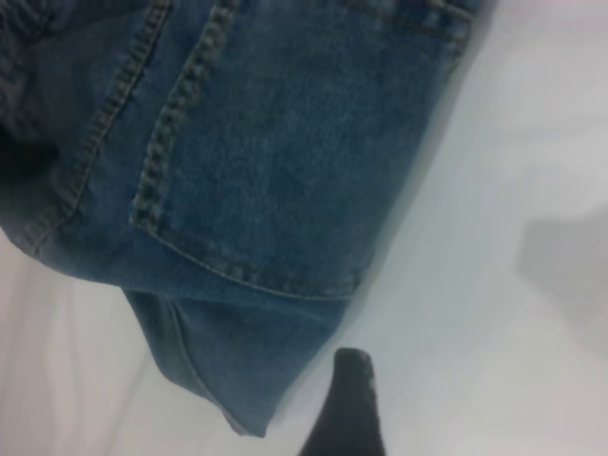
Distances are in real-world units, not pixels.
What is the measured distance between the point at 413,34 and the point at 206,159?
0.331ft

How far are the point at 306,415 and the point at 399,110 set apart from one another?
0.512 feet

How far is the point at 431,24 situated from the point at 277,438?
212mm

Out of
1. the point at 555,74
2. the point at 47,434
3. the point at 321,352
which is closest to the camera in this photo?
the point at 555,74

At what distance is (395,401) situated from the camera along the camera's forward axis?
0.26 meters

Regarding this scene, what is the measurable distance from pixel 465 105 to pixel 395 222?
2.16 inches

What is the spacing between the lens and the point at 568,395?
221 millimetres

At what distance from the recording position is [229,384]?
0.28 meters

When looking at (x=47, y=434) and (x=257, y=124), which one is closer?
(x=257, y=124)

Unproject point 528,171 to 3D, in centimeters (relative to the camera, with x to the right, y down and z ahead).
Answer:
(8.5, -2.3, 21.6)

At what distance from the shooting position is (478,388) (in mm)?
240

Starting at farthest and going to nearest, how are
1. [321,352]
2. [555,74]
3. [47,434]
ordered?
1. [47,434]
2. [321,352]
3. [555,74]

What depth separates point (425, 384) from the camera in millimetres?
251

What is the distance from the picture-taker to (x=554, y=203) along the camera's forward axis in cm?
21.4

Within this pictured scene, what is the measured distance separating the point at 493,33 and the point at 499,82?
0.058 ft

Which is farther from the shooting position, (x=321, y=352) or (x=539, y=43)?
(x=321, y=352)

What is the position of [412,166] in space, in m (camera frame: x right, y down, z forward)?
(0.047, -0.027, 0.237)

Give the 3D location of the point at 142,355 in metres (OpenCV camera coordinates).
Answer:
(-0.094, 0.074, 0.348)

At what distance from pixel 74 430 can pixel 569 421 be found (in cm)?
31.6

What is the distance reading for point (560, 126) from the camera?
0.21 meters

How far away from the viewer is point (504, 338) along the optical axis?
0.23 m

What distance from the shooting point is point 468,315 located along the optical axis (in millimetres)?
236
